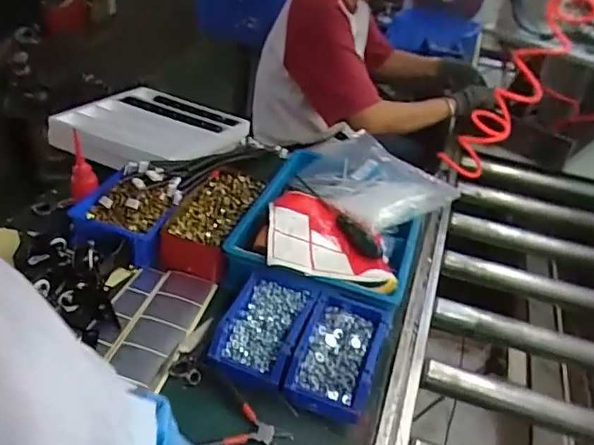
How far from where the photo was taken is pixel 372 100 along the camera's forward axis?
1.167 meters

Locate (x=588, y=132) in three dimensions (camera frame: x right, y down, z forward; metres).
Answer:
(0.737, -0.229, 1.410)

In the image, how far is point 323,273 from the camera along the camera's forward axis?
830 mm

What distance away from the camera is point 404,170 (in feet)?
3.293

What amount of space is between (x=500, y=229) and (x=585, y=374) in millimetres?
331

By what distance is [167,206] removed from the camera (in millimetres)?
928

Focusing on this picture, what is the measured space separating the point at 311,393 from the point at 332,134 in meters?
0.805

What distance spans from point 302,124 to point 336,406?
34.98 inches

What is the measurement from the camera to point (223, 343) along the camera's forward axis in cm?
73.8

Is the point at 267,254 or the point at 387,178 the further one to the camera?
the point at 387,178

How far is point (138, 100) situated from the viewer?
1.260 meters

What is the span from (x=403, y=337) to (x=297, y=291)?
187mm

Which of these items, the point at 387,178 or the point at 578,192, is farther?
the point at 578,192

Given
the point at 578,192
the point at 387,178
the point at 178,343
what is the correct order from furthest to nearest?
the point at 578,192 → the point at 387,178 → the point at 178,343

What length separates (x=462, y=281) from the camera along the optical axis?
42.87 inches

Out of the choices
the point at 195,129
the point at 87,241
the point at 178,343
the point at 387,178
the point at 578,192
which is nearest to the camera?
the point at 178,343

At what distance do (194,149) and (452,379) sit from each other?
670 mm

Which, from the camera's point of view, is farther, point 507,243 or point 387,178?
point 507,243

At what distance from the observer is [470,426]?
116.8 cm

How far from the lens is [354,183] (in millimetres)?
1007

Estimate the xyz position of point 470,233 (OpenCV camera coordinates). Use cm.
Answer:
(36.8, 2.3, 118.1)

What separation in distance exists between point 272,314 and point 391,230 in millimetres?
292

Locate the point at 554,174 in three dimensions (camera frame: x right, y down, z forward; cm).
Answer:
(62.7, -11.7, 135.7)
